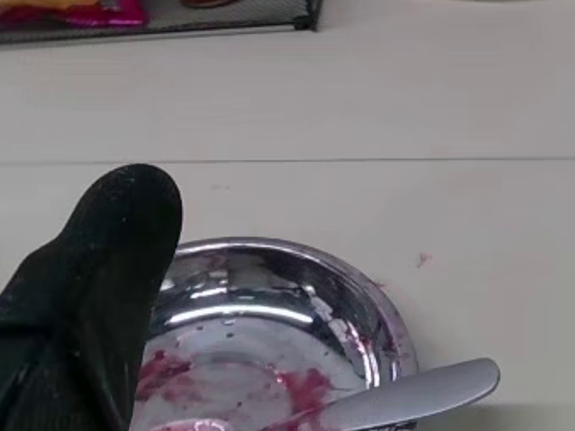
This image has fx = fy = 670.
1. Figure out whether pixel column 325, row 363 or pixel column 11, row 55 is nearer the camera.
Pixel column 325, row 363
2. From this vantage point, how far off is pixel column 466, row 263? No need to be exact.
11 in
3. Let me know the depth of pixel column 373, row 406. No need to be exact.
8 in
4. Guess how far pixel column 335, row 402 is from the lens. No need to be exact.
8 in
